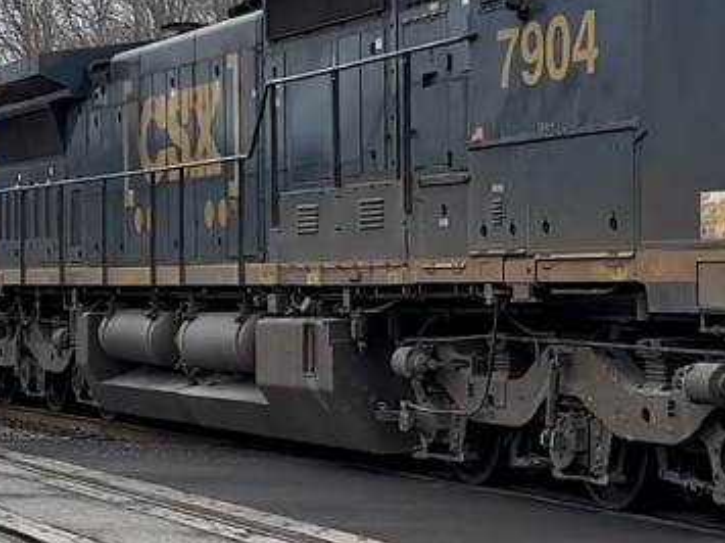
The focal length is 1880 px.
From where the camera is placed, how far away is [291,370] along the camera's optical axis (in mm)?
13267

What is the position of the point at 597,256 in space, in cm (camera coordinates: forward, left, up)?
(1000, -126, 8)

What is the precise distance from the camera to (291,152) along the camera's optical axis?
13813mm

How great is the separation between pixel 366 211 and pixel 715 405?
4046mm

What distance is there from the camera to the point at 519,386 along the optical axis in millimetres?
11148

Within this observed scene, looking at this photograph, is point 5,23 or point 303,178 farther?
point 5,23

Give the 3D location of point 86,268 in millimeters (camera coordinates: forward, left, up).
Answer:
(17418, 2514, 34)

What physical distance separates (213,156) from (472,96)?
4.49 meters

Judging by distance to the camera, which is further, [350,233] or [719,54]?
[350,233]

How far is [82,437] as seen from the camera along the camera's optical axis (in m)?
16.1

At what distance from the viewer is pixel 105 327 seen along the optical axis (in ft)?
55.9

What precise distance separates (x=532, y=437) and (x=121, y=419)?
7.17 metres

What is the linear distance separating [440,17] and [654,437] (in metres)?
3.35

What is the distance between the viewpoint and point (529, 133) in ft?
35.2

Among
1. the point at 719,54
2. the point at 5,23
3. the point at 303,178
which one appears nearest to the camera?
the point at 719,54

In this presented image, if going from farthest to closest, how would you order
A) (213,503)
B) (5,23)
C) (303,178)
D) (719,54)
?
(5,23) > (303,178) > (213,503) > (719,54)

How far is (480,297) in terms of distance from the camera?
447 inches

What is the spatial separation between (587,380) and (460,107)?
6.79 feet

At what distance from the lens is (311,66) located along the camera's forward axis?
13679 mm

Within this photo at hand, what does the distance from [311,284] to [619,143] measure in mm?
3831

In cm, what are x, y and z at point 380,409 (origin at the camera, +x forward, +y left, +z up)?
(1279, -13, -93)

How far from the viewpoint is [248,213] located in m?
14.5

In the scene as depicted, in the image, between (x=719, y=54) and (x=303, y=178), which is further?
(x=303, y=178)
